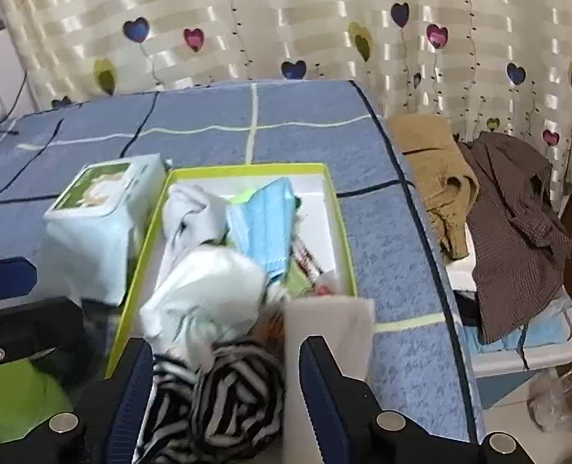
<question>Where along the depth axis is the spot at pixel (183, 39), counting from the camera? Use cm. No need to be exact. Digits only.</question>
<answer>64</answer>
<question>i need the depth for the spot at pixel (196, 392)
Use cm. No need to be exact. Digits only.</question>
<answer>20</answer>
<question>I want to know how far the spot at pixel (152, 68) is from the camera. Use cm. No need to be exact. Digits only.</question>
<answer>63</answer>
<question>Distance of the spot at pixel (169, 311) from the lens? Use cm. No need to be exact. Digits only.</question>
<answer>20</answer>
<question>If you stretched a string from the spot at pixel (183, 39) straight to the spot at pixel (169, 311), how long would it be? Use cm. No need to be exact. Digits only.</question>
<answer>60</answer>
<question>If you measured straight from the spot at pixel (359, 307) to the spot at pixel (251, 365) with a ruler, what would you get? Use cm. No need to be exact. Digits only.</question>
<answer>7</answer>
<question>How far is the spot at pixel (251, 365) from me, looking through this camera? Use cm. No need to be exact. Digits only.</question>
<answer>21</answer>
